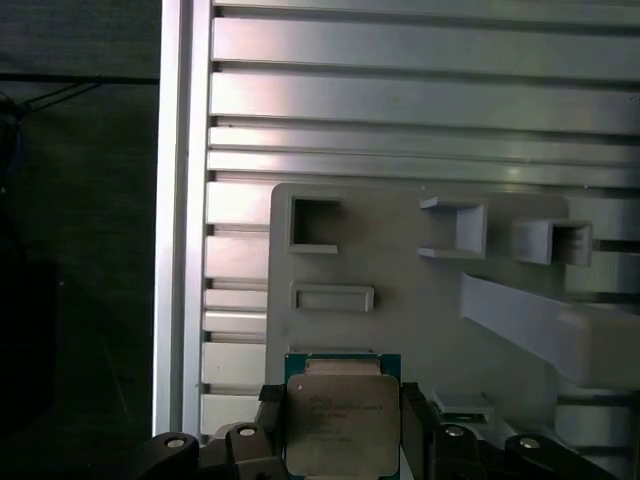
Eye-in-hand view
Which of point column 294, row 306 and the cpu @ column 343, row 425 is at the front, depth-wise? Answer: Going with the cpu @ column 343, row 425.
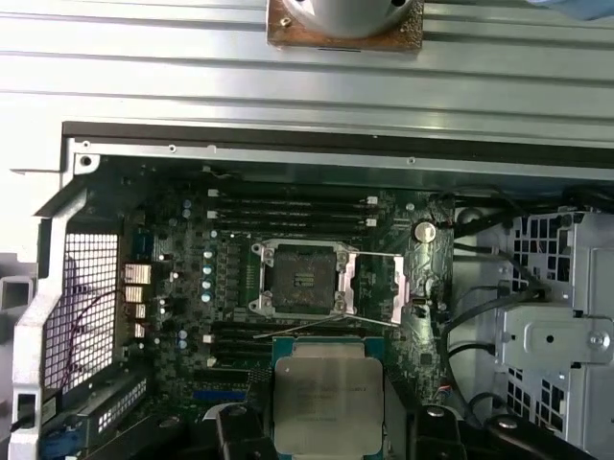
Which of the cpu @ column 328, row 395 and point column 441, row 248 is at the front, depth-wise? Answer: Going with the cpu @ column 328, row 395.
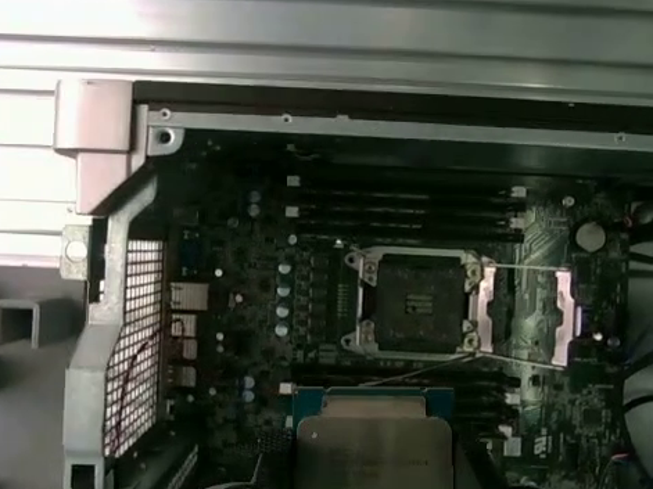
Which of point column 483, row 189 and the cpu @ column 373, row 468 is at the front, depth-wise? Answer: Going with the cpu @ column 373, row 468.
